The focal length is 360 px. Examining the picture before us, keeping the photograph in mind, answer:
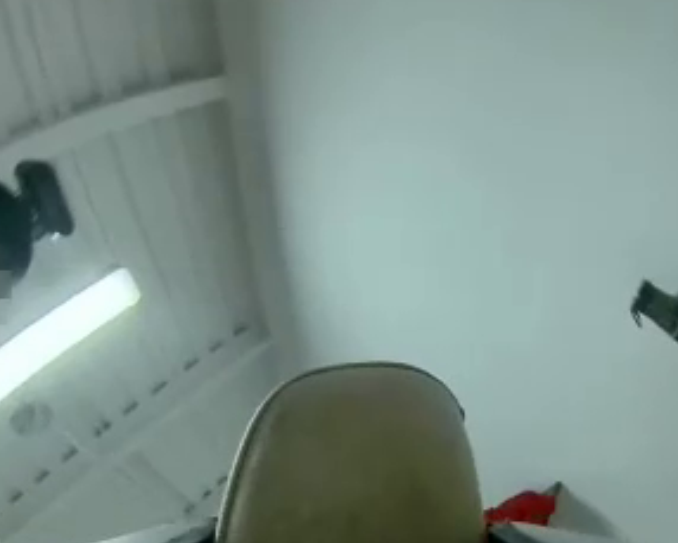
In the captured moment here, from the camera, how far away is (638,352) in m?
0.853

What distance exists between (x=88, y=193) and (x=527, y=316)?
1876mm

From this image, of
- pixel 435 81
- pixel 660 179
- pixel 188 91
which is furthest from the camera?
pixel 188 91

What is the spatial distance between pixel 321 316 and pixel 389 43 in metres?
1.368

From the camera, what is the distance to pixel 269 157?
1673 millimetres

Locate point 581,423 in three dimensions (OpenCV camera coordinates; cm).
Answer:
(89.7, 52.0, 107.2)

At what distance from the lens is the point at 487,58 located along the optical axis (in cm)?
86.1

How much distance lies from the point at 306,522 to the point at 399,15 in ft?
3.966

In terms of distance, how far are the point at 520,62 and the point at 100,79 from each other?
156.0 cm

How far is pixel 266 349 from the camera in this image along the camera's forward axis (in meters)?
2.777

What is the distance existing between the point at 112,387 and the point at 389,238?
1.878 m

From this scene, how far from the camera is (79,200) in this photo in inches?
57.40

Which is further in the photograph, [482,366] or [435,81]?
[482,366]

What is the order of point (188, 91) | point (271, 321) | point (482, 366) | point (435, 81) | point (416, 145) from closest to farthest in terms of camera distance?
point (435, 81), point (416, 145), point (482, 366), point (188, 91), point (271, 321)

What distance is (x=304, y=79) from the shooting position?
131.4 centimetres

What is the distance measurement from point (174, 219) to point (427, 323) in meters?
1.421

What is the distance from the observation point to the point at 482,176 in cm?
102.6

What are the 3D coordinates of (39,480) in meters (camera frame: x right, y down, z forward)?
(-1.952, 1.225, 1.638)

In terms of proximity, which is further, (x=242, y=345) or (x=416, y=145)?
(x=242, y=345)

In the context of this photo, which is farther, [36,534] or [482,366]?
[36,534]

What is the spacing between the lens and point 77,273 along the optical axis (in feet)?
5.118

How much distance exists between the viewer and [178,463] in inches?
103.51

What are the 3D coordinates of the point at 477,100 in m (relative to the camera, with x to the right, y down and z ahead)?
(0.371, -0.478, 0.935)
